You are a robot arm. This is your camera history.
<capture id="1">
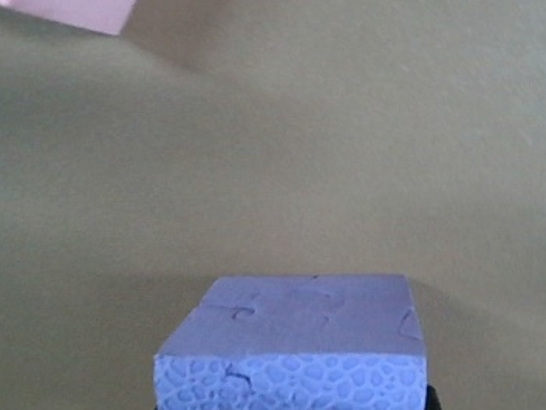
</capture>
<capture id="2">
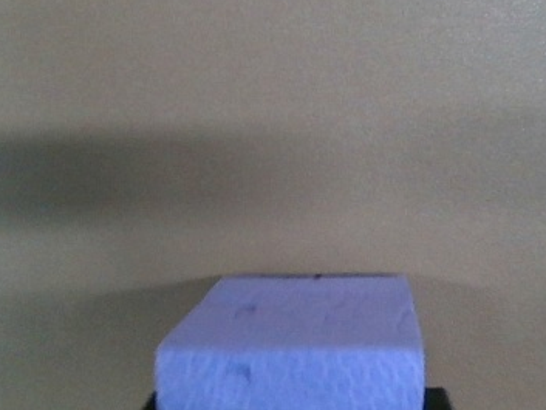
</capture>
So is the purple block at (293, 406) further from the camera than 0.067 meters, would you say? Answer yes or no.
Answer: Yes
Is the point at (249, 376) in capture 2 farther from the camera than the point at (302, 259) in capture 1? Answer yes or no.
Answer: No
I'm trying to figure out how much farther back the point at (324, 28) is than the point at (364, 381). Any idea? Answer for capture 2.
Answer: 0.049 meters
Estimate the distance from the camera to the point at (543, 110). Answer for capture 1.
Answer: 0.167 meters
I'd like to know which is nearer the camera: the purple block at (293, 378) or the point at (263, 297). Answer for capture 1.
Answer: The purple block at (293, 378)
